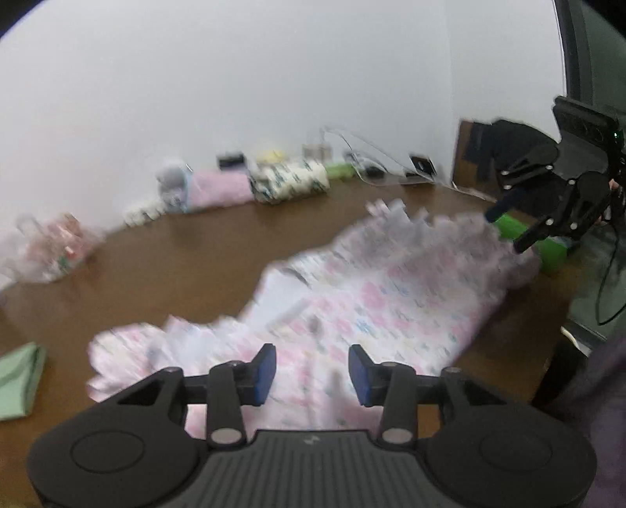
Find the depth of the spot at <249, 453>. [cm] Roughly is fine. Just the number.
5
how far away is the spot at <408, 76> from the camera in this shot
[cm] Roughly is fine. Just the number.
90
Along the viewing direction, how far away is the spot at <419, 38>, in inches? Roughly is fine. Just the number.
33
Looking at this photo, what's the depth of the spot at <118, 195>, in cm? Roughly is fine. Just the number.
58
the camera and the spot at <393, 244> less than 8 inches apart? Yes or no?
no
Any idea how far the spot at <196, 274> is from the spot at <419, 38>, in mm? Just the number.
1215
